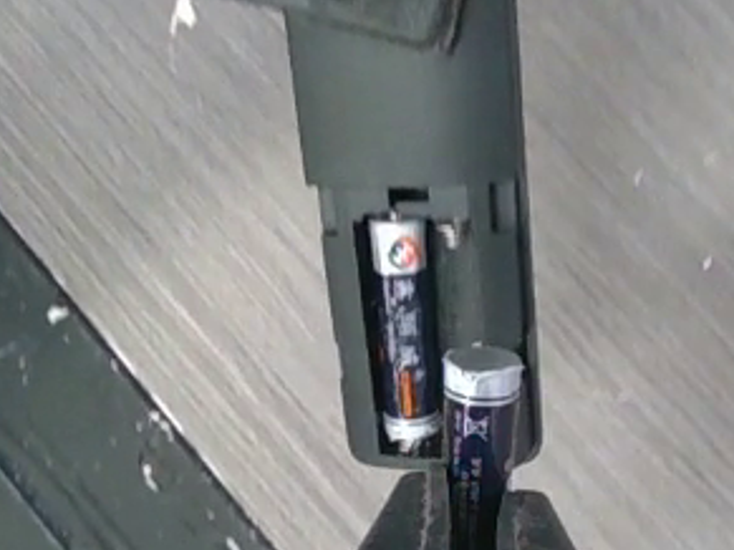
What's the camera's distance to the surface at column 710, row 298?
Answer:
13in
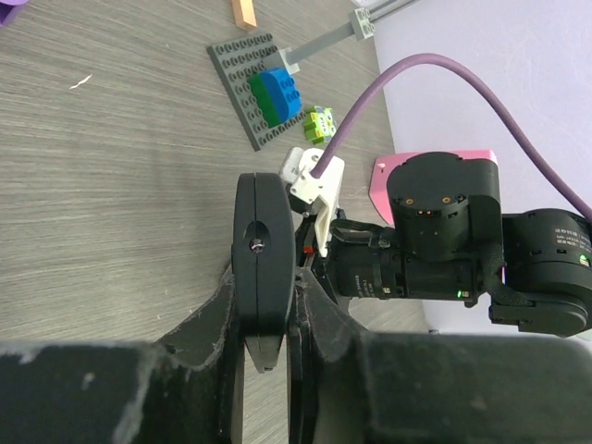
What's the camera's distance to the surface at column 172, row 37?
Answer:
16in
